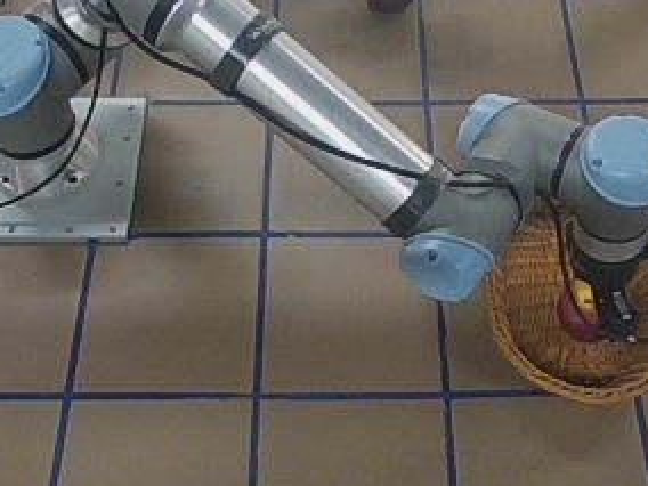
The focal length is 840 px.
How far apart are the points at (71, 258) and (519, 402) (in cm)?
63.2
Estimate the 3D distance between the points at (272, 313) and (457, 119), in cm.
42.2
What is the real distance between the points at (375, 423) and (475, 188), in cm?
40.3
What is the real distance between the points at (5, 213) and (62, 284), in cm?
14.0
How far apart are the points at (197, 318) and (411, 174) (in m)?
0.49
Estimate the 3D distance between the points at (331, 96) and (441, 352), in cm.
46.8
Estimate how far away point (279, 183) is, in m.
1.22
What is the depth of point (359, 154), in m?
0.73
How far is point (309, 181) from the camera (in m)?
1.23
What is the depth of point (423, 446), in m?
1.03
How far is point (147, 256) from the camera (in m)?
1.17
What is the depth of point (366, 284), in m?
1.14
